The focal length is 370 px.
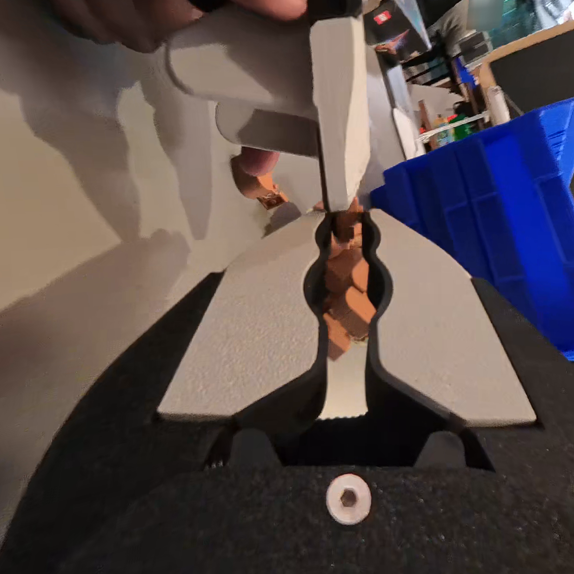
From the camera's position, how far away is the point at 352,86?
10.0 centimetres

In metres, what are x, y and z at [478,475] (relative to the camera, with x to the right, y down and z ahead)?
(0.028, 0.026, 0.053)

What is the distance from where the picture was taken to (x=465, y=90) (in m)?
3.86

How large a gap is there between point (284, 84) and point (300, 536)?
10.6 cm

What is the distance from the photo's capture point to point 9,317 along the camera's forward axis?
0.419ft

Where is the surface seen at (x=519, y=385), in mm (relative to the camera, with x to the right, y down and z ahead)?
(44, 18, 66)

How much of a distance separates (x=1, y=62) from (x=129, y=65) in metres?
0.05

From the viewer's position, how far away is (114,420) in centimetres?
7.1

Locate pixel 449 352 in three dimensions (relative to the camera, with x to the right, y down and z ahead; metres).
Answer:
(0.034, 0.013, 0.073)

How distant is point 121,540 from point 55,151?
5.36 inches

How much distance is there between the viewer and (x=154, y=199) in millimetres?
175

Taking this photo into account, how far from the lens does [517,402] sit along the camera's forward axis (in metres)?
0.06

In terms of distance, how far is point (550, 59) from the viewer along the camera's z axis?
0.52m

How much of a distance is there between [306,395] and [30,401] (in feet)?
0.31

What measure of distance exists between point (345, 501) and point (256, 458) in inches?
0.58

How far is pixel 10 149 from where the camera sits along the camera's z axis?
135mm

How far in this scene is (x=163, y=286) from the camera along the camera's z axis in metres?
0.17
